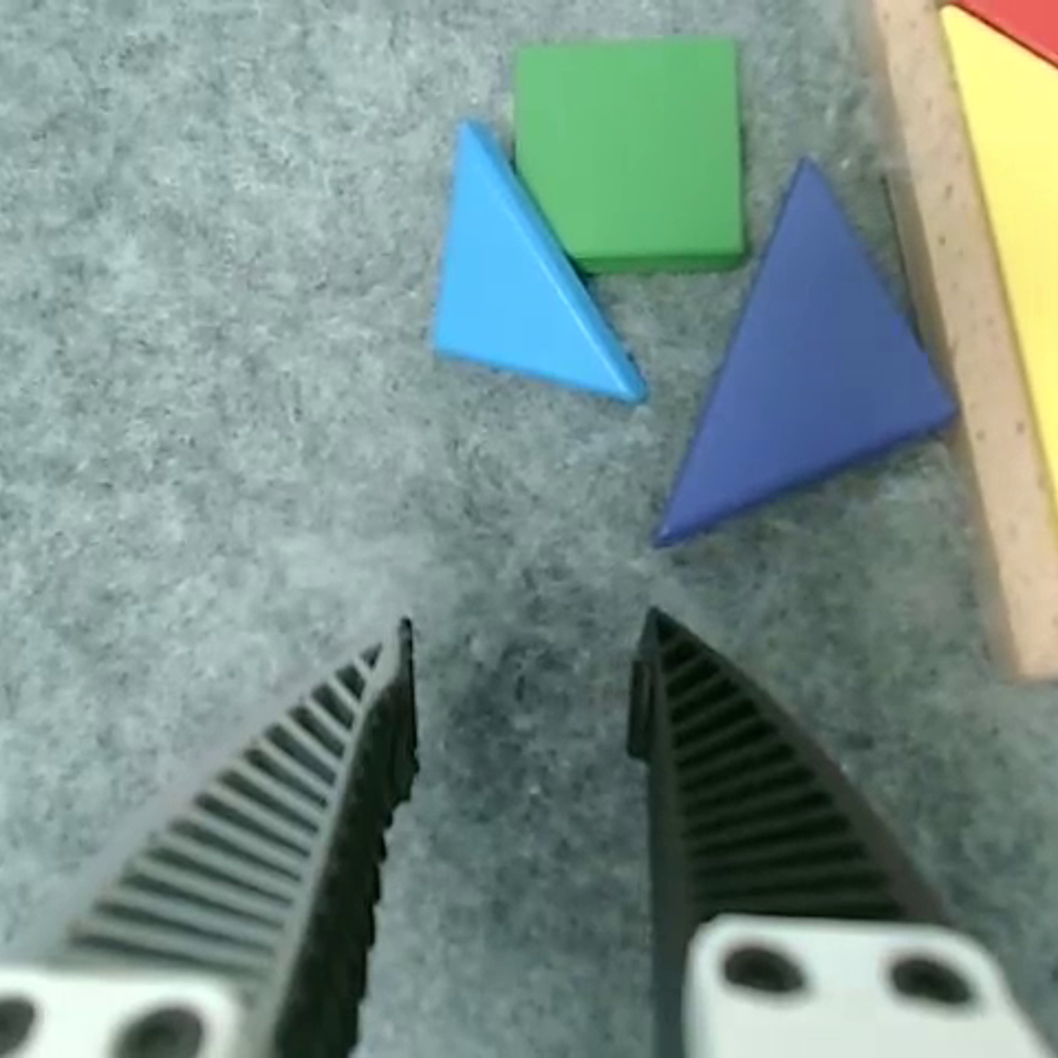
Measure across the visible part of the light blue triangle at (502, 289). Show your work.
Physical size: about 2.4 cm
Opposite edges: (431, 333), (563, 253)
Size in pixels = sqrt((563 - 431)^2 + (333 - 253)^2) = 154 px
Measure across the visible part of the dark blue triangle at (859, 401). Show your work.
Physical size: about 3.3 cm
Opposite edges: (729, 351), (938, 431)
Size in pixels = sqrt((938 - 729)^2 + (431 - 351)^2) = 224 px
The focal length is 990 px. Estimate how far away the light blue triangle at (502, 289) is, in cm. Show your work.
Depth = focal length * physical size / size in pixels = 990 * 2.4 / 154 = 15.4 cm
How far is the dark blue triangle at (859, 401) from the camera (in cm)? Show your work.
Depth = focal length * physical size / size in pixels = 990 * 3.3 / 224 = 14.6 cm
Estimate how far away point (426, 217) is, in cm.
16.7
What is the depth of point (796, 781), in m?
0.10
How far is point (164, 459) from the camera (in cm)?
16.2
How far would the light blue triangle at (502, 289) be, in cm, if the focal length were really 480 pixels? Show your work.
Depth = focal length * physical size / size in pixels = 480 * 2.4 / 154 = 7.5 cm
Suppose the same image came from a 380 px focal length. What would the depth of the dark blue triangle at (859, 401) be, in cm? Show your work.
Depth = focal length * physical size / size in pixels = 380 * 3.3 / 224 = 5.6 cm
